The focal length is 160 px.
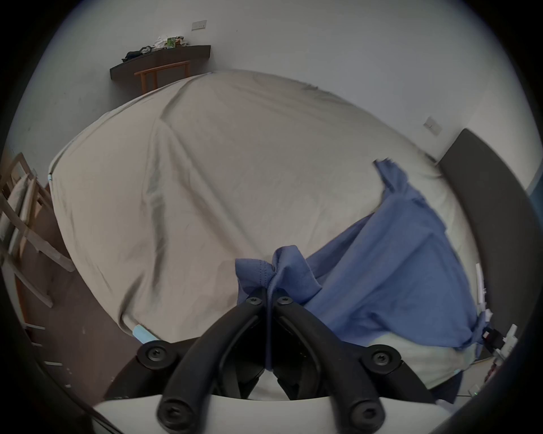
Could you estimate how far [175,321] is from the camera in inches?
5.03

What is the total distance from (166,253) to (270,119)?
418 millimetres

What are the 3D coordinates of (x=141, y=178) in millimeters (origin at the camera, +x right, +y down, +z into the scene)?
(-220, -66, 210)

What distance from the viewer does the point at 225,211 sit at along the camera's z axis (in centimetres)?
21.1

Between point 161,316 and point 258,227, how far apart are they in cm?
16.4

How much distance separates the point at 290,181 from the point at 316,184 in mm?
49

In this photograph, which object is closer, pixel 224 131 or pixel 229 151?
pixel 229 151

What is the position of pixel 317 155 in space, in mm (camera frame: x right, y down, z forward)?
(104, -141, 338)

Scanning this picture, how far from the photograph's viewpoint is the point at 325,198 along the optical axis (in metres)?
0.26

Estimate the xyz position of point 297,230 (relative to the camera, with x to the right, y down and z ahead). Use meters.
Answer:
(0.036, 0.017, 0.219)

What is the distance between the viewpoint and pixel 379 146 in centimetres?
50.1

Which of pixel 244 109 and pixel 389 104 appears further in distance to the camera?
pixel 389 104

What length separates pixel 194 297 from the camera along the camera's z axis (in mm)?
147

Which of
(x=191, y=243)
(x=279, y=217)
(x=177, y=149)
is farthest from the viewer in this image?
(x=177, y=149)

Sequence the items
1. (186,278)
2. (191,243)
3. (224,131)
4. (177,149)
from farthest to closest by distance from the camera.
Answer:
(224,131), (177,149), (191,243), (186,278)

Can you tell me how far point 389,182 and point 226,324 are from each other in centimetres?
45.9

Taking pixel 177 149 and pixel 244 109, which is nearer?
pixel 177 149

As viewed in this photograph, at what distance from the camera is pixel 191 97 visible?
0.44m

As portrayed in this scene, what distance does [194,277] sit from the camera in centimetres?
15.8

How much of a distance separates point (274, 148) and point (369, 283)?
29.8cm

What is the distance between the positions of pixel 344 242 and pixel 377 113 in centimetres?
131.5

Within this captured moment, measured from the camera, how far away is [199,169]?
0.25 meters

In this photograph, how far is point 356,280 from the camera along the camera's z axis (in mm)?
176
